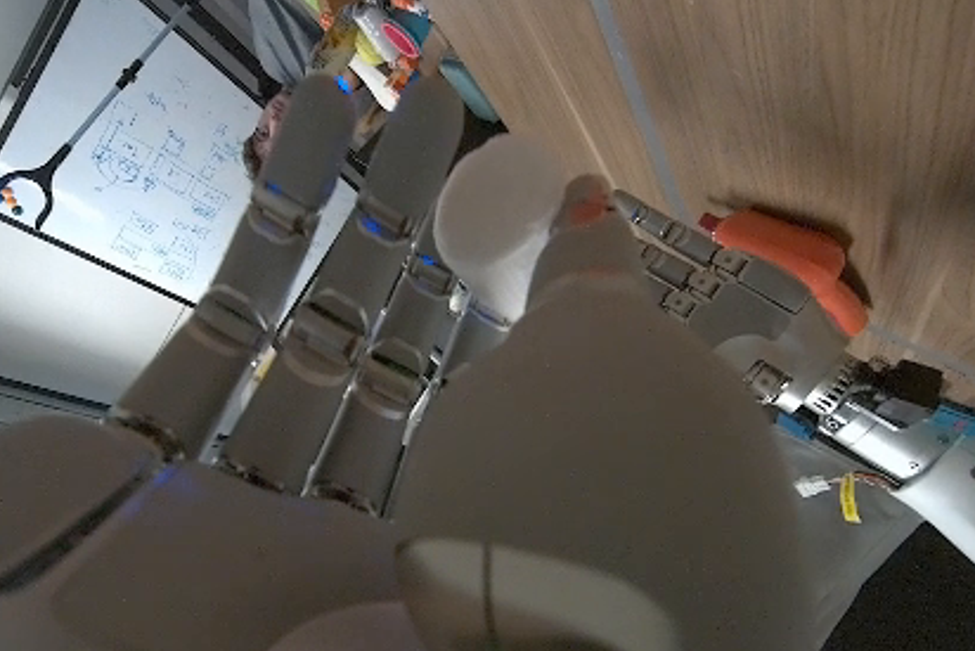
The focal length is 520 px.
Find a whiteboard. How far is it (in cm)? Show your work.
Pixel: (150, 183)
Opposite edges: (80, 252), (193, 47)
Span in the image = sqrt((193 - 80)^2 + (252 - 47)^2) = 234 px
Physical span: about 76.1 cm
Distance from the camera = focal length * physical span / span in the image = 520 * 76.1 / 234 = 169.1 cm
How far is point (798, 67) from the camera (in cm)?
32.4
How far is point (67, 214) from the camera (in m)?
1.780
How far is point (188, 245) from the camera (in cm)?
202.7
